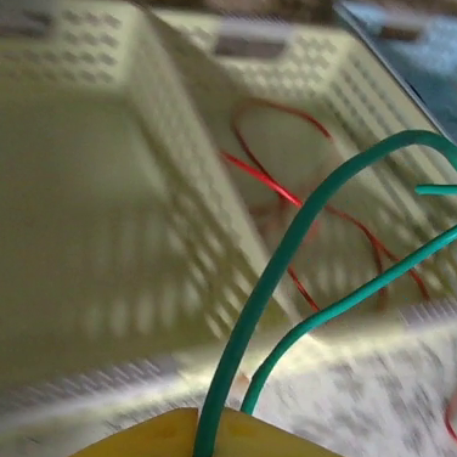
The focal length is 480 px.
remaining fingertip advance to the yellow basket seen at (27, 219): 0.222 metres
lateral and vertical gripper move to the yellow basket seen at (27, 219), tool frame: left by 0.113 metres, then down by 0.040 metres
